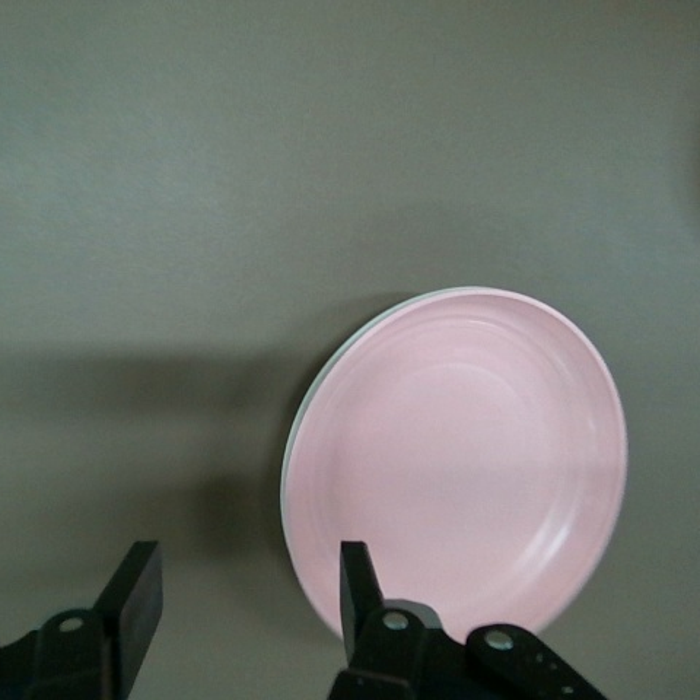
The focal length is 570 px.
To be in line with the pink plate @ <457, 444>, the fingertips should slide 0.105m right.
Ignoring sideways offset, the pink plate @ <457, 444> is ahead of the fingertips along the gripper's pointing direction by 0.146m.
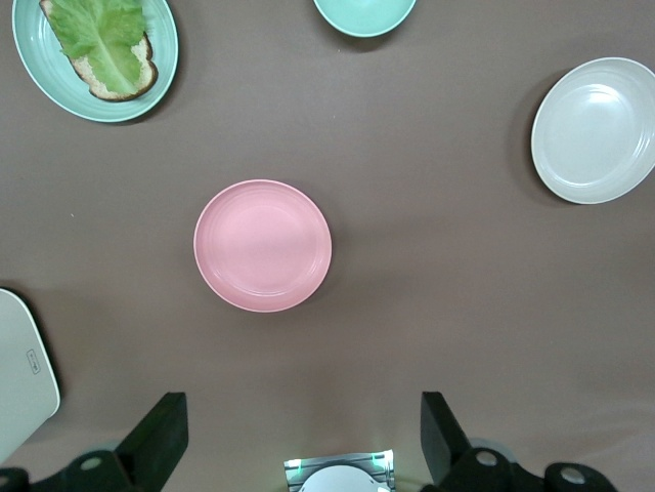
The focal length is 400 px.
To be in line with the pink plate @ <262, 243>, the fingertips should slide 0.093m left.
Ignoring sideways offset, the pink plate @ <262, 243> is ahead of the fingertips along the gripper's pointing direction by 0.436m.
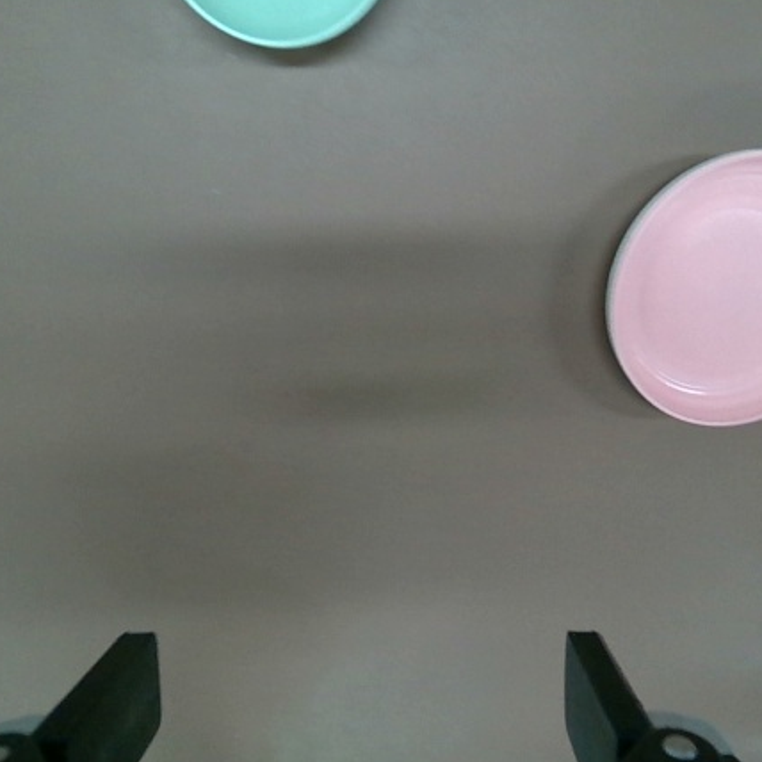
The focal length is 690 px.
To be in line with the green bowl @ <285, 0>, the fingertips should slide 0.063m left.
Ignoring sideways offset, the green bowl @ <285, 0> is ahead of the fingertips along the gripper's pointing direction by 0.270m.
